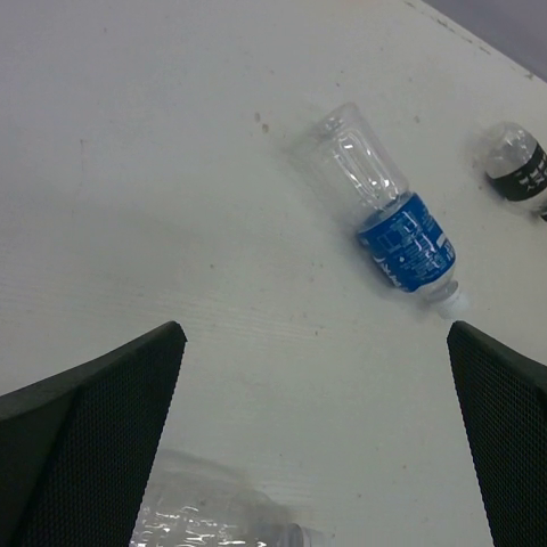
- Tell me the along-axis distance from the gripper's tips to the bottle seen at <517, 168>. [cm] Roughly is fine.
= 32
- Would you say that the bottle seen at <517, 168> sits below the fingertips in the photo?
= no
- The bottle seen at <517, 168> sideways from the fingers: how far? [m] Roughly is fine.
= right: 0.21
